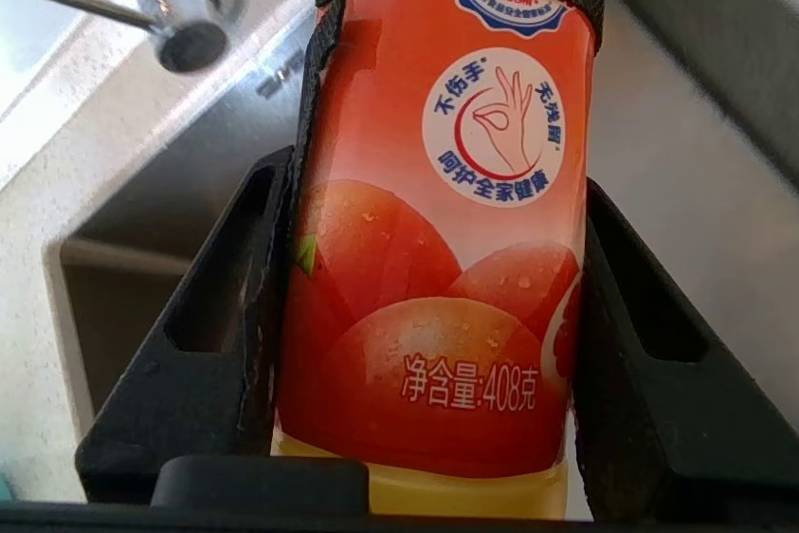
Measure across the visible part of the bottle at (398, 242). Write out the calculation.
Real size ≈ 4.6 cm
Opposite edges: (294, 235), (582, 255)
Size in pixels = √((582 − 294)² + (255 − 235)²) = 289 px
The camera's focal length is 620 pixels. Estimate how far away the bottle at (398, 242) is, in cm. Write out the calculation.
Depth = focal length × real size ÷ size in pixels = 620 × 4.6 ÷ 289 = 9.9 cm
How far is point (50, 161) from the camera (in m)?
0.498
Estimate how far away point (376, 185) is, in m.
0.094
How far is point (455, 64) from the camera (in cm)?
9.6
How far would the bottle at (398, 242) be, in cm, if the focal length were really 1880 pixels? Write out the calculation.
Depth = focal length × real size ÷ size in pixels = 1880 × 4.6 ÷ 289 = 29.9 cm
